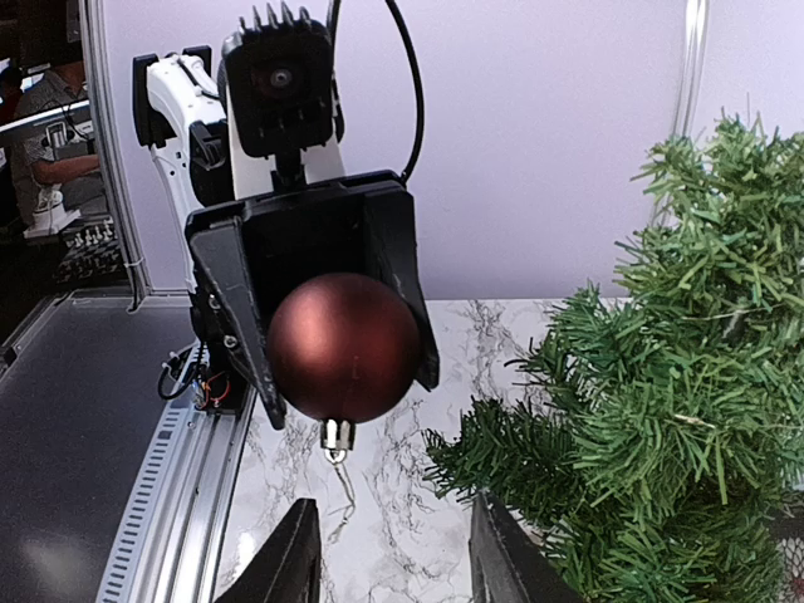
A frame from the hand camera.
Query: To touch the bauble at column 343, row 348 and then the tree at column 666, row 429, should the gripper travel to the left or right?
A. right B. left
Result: A
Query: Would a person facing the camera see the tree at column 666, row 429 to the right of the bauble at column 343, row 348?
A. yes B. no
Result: B
